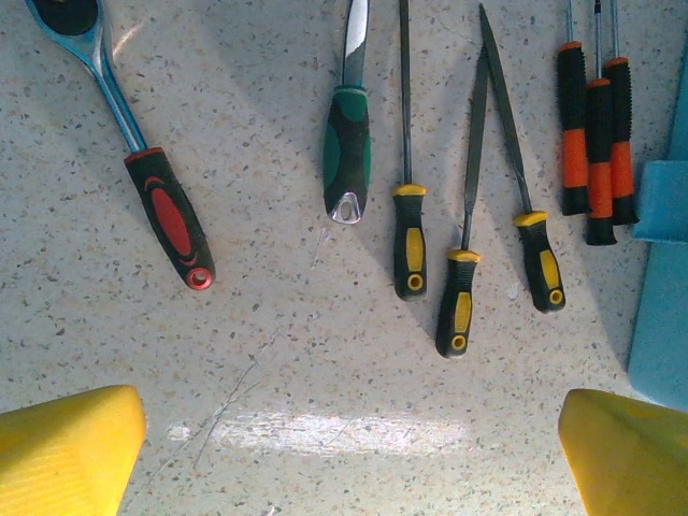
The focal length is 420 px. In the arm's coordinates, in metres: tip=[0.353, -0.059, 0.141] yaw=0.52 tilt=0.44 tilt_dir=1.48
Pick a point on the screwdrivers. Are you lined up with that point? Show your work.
Screwdrivers: at (597, 149)
Spot straight below the gripper: (286, 295)
Offset right in the image ≈ 0.178 m
Offset up in the image ≈ 0.078 m
Image right, in the arm's axes = (cos(yaw), sin(yaw)) = (cos(0.52), sin(0.52)) = (0.868, 0.497)
Image up, in the arm's axes = (-sin(yaw), cos(yaw)) = (-0.497, 0.868)
Move = offset right × image right + offset up × image up = 0.178 × (0.868, 0.497) + 0.078 × (-0.497, 0.868) = (0.116, 0.156) m
Goal = tip + move = (0.353, -0.059) + (0.116, 0.156) = (0.469, 0.097) m
Distance to move = √(0.116² + 0.156²) = 0.194 m
Lined up (within 0.02 m)? 0.194 ≥ 0.02, so no
